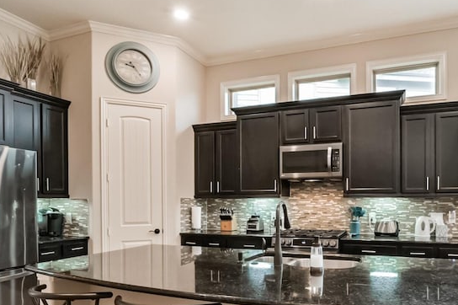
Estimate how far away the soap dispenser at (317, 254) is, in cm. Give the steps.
Edge pixels: (316, 237), (316, 275)
Real size ≈ 22.2 cm
Apparent size = 275 - 237 = 38 px
Focal length ≈ 350 px
Distance = focal length · real size / apparent size = 350 · 22.2 / 38 = 204.5 cm
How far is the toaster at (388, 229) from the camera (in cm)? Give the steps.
Edge pixels: (374, 228), (400, 229)
Real size ≈ 31.1 cm
Apparent size = √((400 - 374)² + (229 - 228)²) = 26 px
Distance = focal length · real size / apparent size = 350 · 31.1 / 26 = 418.7 cm
